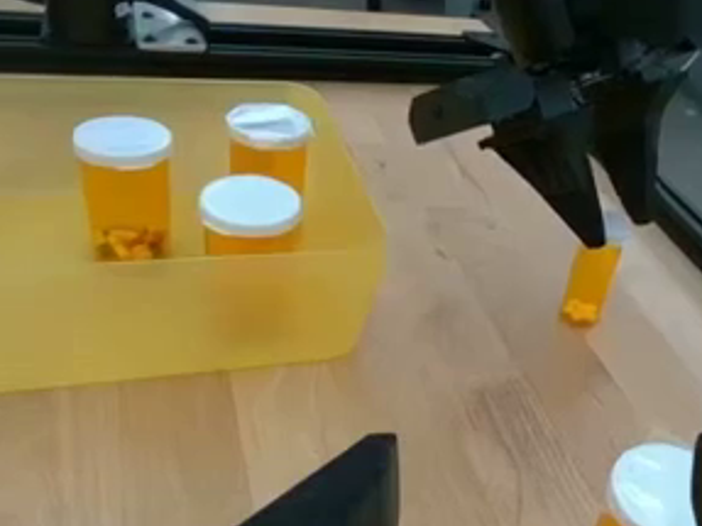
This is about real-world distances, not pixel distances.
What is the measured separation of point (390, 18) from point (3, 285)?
582 mm

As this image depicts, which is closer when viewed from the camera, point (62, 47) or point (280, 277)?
point (280, 277)

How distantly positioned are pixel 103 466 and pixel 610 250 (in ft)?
0.843

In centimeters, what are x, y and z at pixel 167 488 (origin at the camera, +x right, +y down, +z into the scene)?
(-7.0, 8.8, 31.5)

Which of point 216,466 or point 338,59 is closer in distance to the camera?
point 216,466

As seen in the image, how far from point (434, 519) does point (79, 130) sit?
250 mm

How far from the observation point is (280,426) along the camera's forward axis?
34.6cm

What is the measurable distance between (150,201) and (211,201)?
6.0 centimetres

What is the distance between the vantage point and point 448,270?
46.0 centimetres

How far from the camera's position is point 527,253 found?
483 millimetres

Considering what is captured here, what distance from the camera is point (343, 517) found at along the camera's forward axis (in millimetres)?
77

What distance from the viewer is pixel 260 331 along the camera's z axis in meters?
0.361

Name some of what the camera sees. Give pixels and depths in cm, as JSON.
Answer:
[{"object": "small amber medicine bottle", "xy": [590, 285], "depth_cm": 40.9}]

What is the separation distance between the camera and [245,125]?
432 mm

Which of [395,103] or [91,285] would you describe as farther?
[395,103]

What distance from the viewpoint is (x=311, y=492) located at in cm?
8.4

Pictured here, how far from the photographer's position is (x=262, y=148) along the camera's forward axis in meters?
0.427

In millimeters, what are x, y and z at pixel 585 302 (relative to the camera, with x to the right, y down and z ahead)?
(127, 21, 415)
